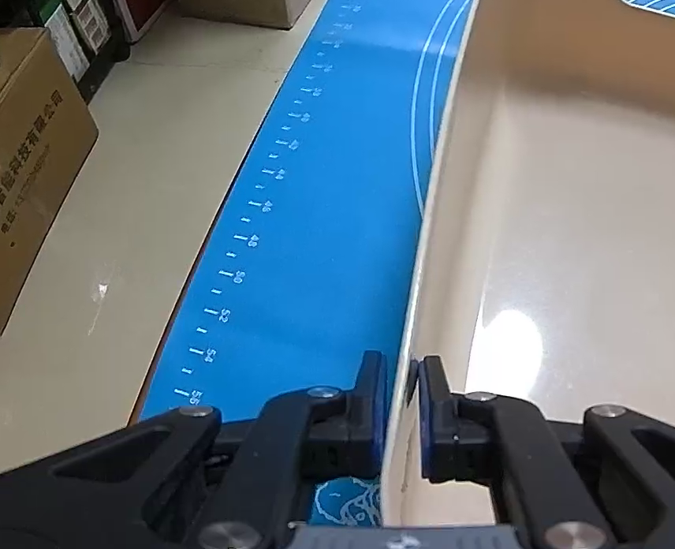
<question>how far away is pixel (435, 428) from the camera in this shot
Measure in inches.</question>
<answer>3.9</answer>
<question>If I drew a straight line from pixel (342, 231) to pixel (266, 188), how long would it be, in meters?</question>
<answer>0.046</answer>
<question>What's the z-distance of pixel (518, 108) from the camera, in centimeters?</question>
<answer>29.4</answer>
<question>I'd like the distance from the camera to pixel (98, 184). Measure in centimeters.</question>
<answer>87.4</answer>
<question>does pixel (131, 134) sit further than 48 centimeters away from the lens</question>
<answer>yes</answer>
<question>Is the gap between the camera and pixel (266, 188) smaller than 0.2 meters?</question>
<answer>no</answer>
